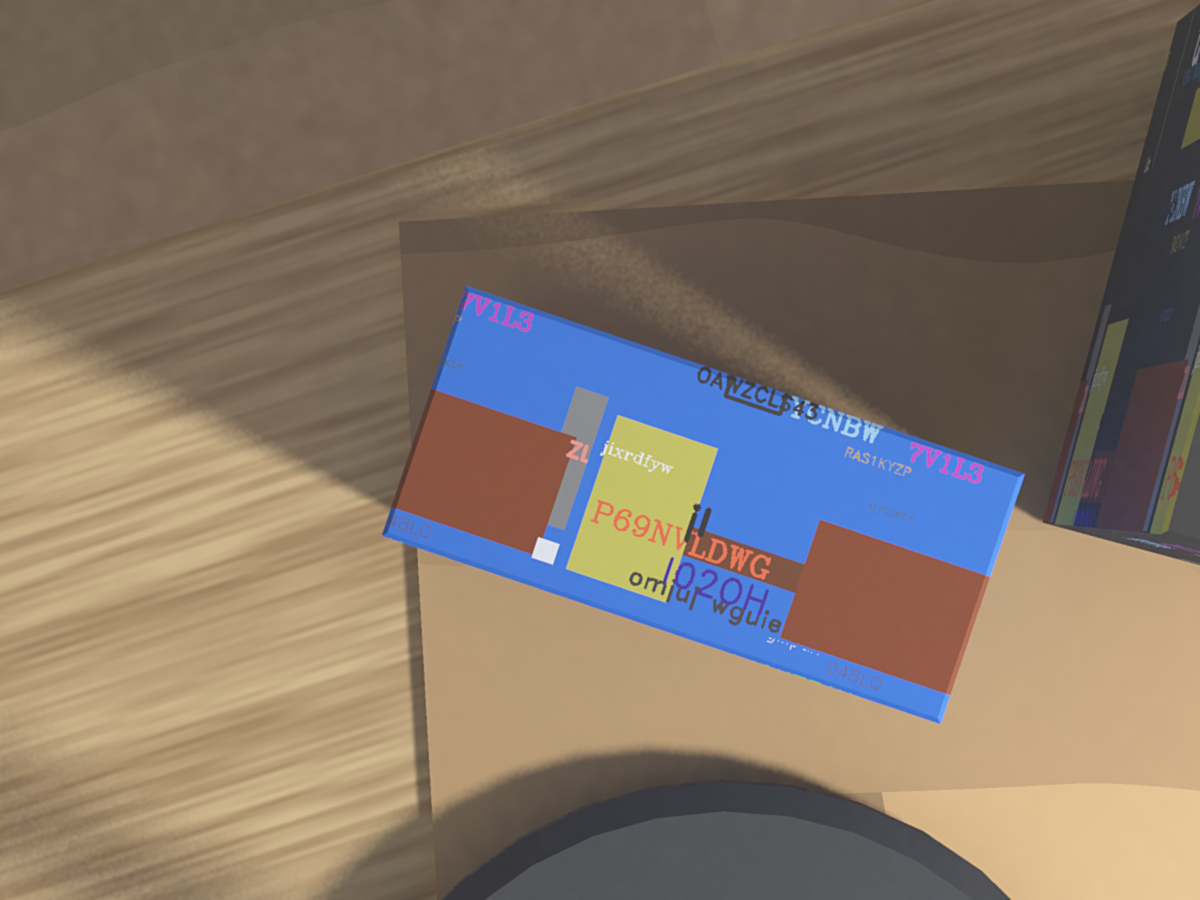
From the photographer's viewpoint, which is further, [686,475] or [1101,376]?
[1101,376]

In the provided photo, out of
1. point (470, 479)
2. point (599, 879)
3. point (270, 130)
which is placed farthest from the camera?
point (270, 130)

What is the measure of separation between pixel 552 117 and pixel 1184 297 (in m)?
0.173

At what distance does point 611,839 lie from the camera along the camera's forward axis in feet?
2.721

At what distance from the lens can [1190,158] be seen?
2.504 feet

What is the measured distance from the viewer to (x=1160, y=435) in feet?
2.300

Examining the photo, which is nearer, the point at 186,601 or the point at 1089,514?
the point at 1089,514

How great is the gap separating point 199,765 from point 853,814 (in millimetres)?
125

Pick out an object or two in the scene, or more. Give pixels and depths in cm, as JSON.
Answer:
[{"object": "box", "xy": [703, 504], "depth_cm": 68.5}]

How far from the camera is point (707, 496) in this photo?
685 mm

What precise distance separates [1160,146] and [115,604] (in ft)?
0.703

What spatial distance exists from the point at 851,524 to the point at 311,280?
19.5 centimetres

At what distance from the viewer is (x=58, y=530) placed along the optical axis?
85.0 centimetres

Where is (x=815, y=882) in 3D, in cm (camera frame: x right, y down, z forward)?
(4.0, 8.0, 82.9)

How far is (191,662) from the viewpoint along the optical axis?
2.789 feet

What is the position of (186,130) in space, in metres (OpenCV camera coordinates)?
(-0.158, -0.122, 1.710)

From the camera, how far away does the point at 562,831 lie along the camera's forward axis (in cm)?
83.2

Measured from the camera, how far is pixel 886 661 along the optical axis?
0.685 m
